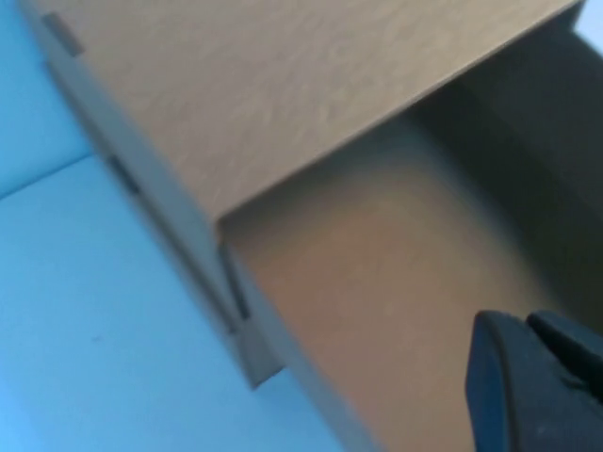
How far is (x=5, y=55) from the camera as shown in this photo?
1.565 feet

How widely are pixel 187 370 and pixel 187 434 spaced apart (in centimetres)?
5.3

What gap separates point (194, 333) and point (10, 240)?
0.22 metres

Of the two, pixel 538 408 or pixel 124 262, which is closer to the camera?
pixel 538 408

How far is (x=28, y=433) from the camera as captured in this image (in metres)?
0.48

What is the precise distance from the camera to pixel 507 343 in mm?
100

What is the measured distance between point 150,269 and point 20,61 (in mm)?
212

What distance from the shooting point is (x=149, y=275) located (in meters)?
0.55

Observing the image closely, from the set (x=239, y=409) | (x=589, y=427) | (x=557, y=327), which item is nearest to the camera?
(x=589, y=427)

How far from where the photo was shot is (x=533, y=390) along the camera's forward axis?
3.36 inches

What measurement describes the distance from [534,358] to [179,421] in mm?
431

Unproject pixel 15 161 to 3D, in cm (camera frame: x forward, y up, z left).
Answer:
(56.6, 6.8, 28.2)

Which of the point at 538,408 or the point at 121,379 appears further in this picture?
the point at 121,379

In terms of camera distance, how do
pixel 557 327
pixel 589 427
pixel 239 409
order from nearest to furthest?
pixel 589 427
pixel 557 327
pixel 239 409

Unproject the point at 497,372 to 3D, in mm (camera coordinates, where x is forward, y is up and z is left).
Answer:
(95, -23, -32)

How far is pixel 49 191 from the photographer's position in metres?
0.61

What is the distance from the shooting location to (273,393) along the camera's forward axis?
18.95 inches

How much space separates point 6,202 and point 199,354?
28.1cm

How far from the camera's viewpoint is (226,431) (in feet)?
1.54

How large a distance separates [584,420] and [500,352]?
0.068ft

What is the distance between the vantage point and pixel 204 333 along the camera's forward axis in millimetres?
511

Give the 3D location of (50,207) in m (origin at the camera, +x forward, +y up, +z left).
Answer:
(0.599, 0.024, 0.263)
